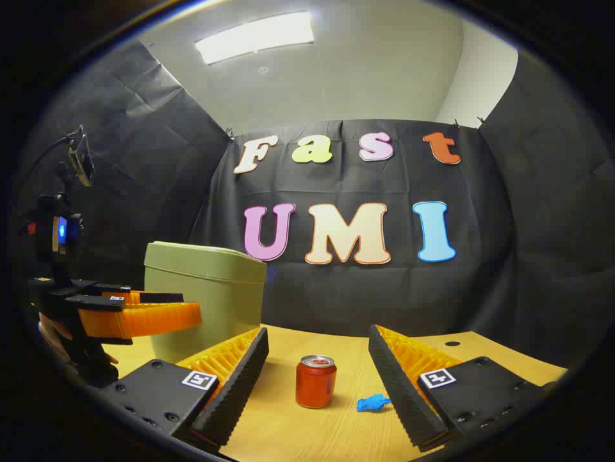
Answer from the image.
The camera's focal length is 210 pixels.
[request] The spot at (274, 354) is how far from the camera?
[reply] 21.3 inches
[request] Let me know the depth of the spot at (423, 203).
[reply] 32.5 inches
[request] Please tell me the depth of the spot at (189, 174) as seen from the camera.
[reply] 43.2 inches
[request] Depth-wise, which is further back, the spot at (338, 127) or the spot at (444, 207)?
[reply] The spot at (338, 127)
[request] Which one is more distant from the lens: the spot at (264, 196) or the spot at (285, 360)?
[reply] The spot at (264, 196)
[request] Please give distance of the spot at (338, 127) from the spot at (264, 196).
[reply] 29.3 inches
